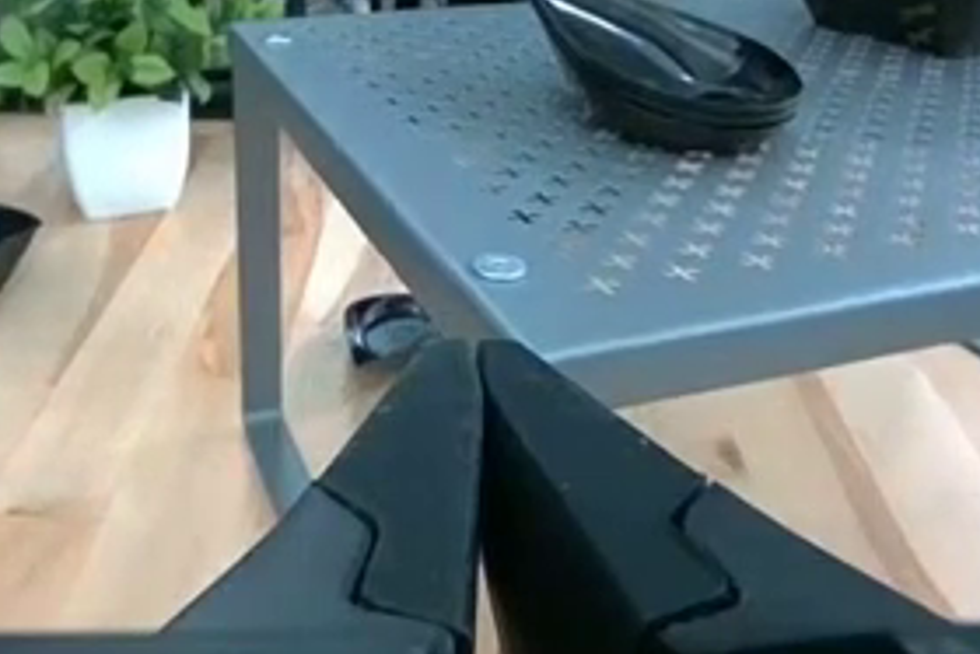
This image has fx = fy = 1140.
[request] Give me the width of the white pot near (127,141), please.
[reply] 62 millimeters.
